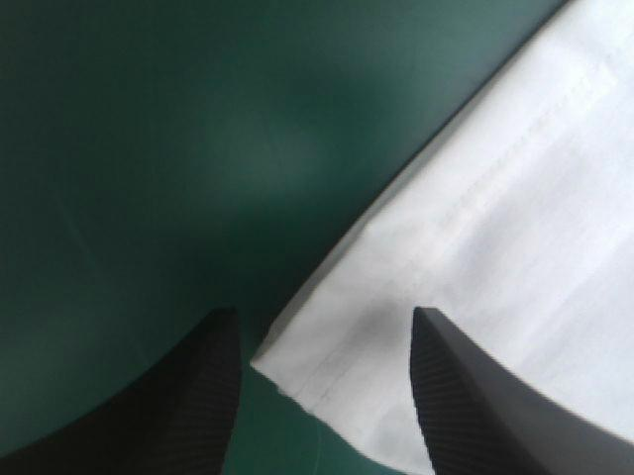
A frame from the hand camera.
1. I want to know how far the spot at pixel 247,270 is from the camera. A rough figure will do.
~13 centimeters
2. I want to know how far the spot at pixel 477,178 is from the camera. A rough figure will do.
~12 centimeters
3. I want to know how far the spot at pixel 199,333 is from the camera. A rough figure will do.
~10 centimeters
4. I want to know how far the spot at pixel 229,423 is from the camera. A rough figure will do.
~11 centimeters
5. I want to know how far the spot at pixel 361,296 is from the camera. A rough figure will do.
~13 centimeters
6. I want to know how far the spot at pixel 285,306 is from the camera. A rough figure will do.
~13 centimeters
